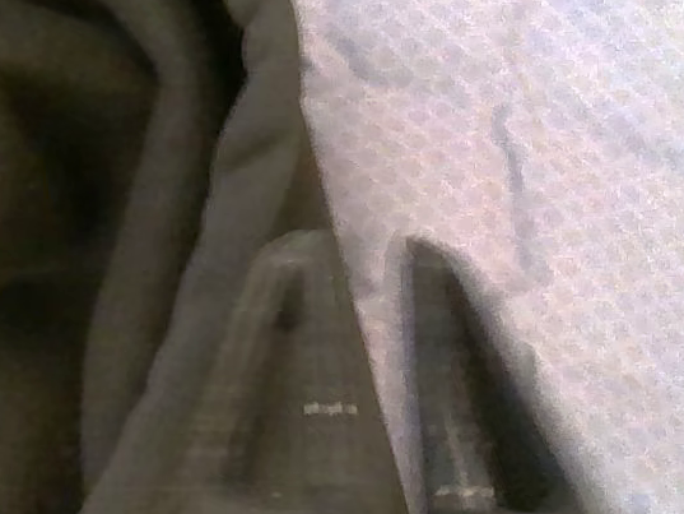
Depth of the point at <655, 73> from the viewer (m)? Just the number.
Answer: 0.264
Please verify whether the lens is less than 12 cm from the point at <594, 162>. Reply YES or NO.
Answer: NO
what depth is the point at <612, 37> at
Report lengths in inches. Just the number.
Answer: 10.4
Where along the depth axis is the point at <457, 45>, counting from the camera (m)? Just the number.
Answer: 0.255
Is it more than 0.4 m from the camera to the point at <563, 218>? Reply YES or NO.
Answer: NO
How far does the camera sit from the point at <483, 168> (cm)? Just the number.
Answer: 24.2
